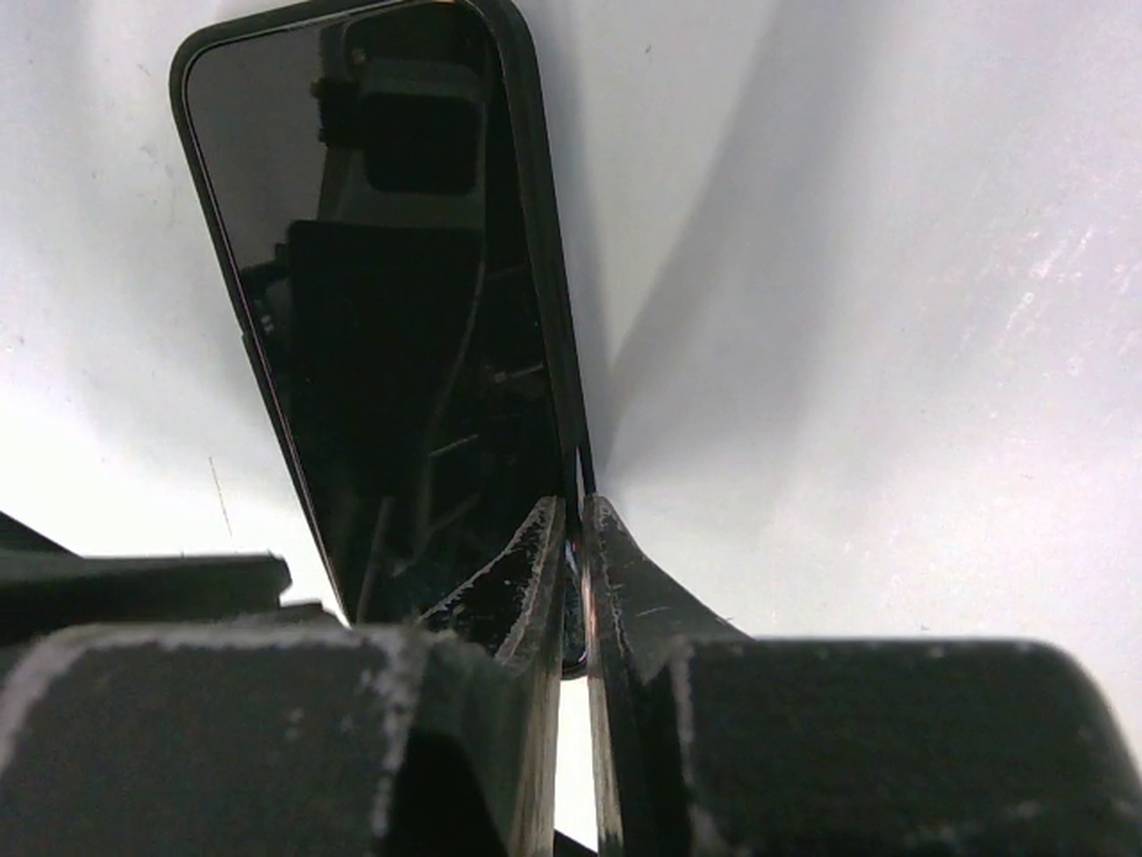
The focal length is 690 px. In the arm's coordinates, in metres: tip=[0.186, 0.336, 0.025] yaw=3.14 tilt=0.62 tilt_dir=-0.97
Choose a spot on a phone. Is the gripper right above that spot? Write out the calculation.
Phone: at (366, 138)
Where the gripper would land: (567, 495)
Error right in the picture: about -0.037 m
Error up in the picture: about 0.073 m
Picture right, in the arm's axes = (cos(yaw), sin(yaw)) = (cos(3.14), sin(3.14)) = (-1.000, 0.002)
Picture up, in the arm's axes = (-sin(yaw), cos(yaw)) = (-0.002, -1.000)
Move = error right * picture right + error up * picture up = -0.037 * (-1.000, 0.002) + 0.073 * (-0.002, -1.000) = (0.037, -0.073) m
Goal = tip + move = (0.186, 0.336) + (0.037, -0.073) = (0.223, 0.263) m
Distance to move = sqrt(0.037^2 + (-0.073)^2) = 0.082 m
Lined up (within 0.02 m)? 0.082 >= 0.02, so no
